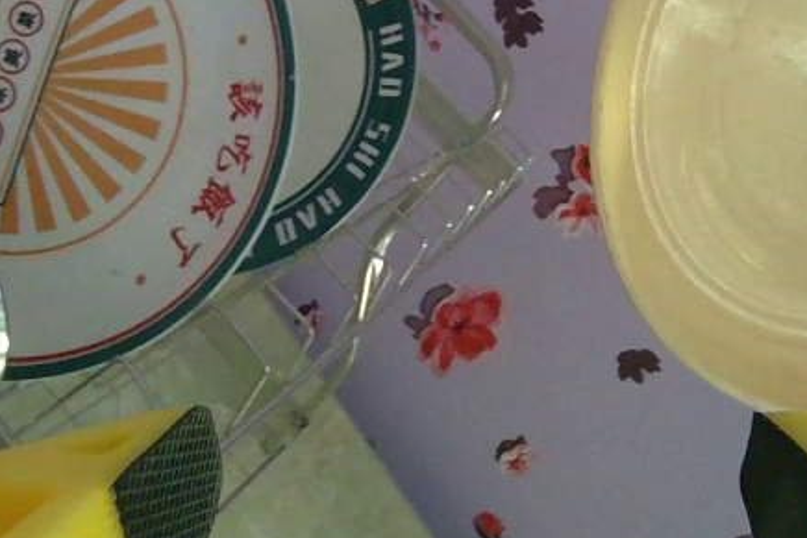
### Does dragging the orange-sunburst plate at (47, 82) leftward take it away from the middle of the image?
yes

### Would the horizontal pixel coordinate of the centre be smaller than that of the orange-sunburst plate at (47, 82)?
no

